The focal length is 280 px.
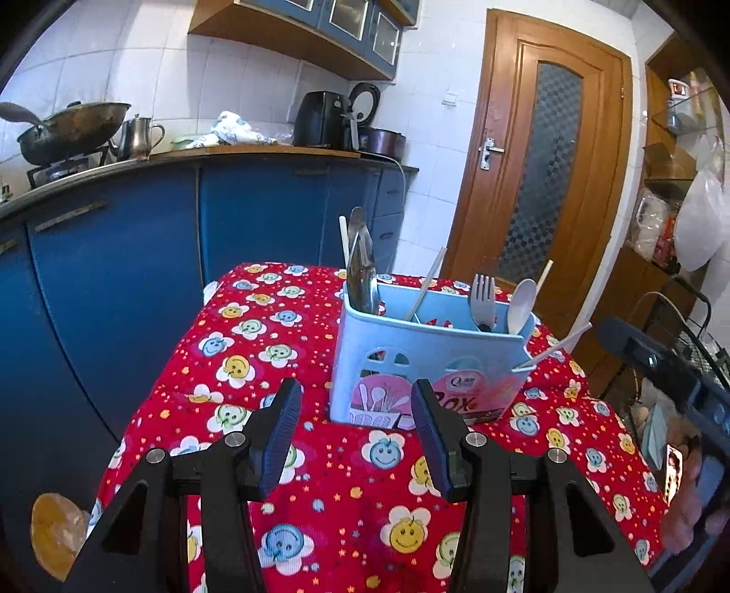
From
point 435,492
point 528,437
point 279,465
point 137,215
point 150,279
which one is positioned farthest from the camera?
point 150,279

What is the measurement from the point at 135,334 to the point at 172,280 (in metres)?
0.146

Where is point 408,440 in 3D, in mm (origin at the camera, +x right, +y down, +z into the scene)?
(44, 113, 227)

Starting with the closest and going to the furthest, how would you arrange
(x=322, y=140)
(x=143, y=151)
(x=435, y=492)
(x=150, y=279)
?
(x=435, y=492), (x=150, y=279), (x=143, y=151), (x=322, y=140)

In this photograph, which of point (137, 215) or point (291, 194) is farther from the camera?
point (291, 194)

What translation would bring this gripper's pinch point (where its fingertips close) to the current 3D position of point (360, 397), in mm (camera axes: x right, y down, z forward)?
(1, 33, 86)

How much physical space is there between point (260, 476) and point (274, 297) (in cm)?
35.6

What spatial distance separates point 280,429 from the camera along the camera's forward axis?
0.085 meters

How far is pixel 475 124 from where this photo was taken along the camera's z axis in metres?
1.121

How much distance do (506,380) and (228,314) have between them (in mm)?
324

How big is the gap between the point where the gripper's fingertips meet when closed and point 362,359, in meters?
0.073

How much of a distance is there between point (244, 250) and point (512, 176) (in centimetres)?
128.0

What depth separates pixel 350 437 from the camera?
0.729 feet

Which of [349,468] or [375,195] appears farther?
[375,195]

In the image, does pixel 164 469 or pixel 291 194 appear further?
pixel 291 194

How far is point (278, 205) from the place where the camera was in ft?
2.312

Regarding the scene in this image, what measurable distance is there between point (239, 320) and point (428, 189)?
1401 mm

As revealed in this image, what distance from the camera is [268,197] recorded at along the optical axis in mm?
666

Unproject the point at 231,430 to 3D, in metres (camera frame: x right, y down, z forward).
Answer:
(-0.108, 0.100, 0.206)

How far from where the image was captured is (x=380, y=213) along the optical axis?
127.1cm

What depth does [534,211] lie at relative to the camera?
1170 millimetres

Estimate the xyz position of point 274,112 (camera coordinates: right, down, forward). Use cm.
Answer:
(-39.4, -93.4, 103.2)

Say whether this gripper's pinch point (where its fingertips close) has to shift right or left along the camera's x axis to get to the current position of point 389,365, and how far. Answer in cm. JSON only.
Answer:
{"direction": "right", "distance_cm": 2.3}

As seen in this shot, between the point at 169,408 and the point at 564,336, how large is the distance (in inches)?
69.29

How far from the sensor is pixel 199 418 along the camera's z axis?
0.205m

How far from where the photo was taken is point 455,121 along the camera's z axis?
1.181m

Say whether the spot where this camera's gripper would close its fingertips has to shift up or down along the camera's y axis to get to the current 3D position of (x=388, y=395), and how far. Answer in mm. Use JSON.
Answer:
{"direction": "down", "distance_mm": 30}
